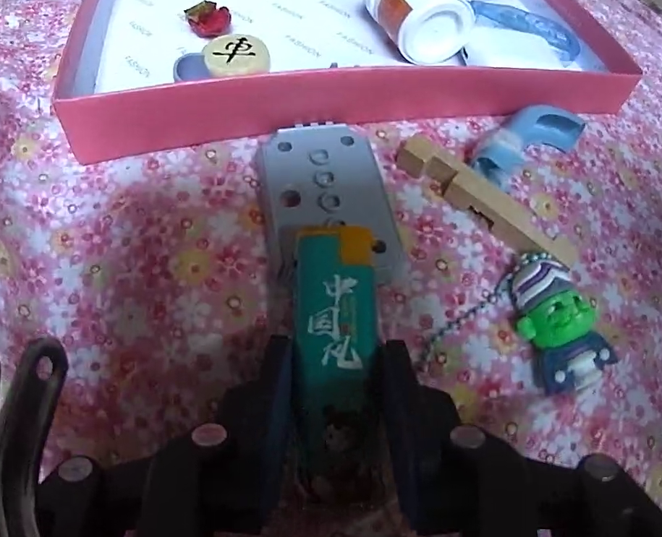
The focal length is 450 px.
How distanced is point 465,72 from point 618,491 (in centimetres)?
15.1

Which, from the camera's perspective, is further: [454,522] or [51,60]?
[51,60]

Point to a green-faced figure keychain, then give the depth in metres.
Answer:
[562,337], 0.123 metres

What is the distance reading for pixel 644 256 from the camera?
0.161 meters

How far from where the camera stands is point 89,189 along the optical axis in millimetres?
147

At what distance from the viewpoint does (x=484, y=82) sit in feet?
0.537

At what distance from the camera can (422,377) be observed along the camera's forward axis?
127 mm

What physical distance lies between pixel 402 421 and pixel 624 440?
0.307 feet

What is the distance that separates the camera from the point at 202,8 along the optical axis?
18.4 cm

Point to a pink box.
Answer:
(352, 99)

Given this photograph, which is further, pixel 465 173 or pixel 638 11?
pixel 638 11

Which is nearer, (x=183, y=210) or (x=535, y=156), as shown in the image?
(x=183, y=210)

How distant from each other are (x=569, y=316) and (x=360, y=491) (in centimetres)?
8.0

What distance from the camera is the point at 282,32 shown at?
20.0 cm

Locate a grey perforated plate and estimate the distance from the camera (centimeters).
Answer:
(323, 186), 15.0 centimeters

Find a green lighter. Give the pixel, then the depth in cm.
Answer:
(334, 316), 11.8 cm

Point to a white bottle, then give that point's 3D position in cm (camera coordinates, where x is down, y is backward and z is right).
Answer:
(421, 12), at (-11.1, -16.8, 4.0)

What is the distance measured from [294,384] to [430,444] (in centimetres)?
4.2

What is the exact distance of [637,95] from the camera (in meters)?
0.228

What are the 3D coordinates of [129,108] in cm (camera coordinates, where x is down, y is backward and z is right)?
(-5.4, -13.4, -6.9)

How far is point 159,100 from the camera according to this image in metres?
0.135

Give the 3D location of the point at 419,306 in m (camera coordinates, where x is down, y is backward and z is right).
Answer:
(0.012, -0.138, 0.028)

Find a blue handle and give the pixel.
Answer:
(533, 131)
